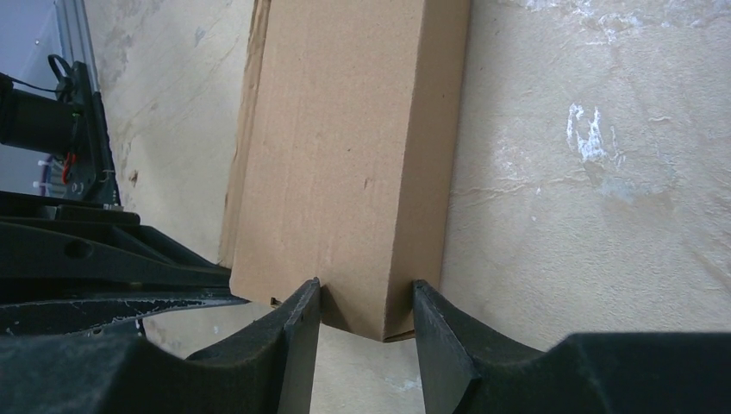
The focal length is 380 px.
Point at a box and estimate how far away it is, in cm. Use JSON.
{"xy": [348, 142], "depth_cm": 15.1}
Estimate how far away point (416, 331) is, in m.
0.131
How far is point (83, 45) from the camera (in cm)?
49.9
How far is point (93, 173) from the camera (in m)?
0.403
